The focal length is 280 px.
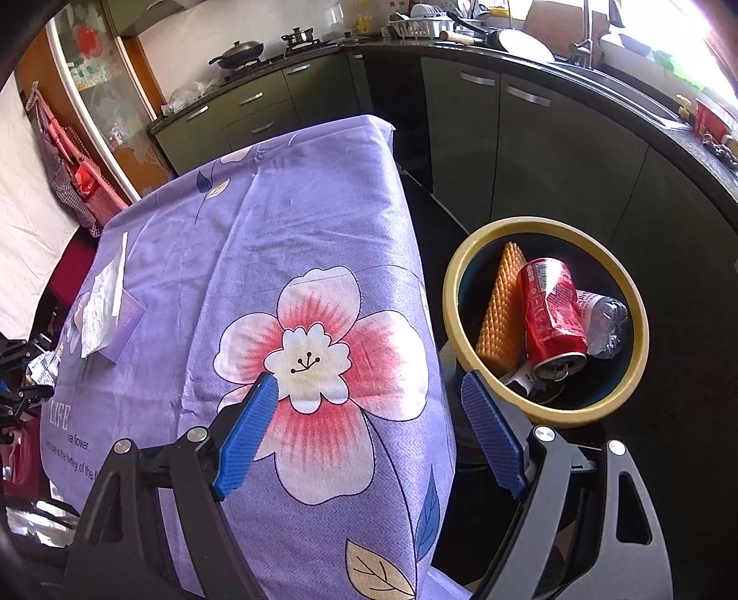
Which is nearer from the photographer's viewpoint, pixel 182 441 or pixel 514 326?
pixel 182 441

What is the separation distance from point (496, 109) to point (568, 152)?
24.8 centimetres

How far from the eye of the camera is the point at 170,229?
0.350 metres

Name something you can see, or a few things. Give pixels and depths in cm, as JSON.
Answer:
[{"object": "yellow-rimmed bin", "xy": [544, 416], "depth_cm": 17.4}, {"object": "red can", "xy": [551, 319], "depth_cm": 21.1}]

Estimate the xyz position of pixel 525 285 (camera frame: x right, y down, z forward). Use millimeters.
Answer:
(160, -20, 252)

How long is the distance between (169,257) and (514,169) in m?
0.799

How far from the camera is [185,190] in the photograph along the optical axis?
40.1 centimetres

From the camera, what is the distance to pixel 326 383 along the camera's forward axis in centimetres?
18.0

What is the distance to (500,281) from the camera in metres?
0.284

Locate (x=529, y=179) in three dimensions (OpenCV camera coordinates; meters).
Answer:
(0.424, -0.326, 0.593)

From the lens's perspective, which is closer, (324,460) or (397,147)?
(324,460)

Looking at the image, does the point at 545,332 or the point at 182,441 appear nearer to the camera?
the point at 182,441

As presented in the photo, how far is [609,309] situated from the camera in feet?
0.678

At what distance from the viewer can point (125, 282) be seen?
12.16 inches

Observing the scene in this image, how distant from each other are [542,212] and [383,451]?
0.720 meters

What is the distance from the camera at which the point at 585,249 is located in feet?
0.854

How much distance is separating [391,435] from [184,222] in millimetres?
400

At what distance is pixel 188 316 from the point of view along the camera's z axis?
0.237m
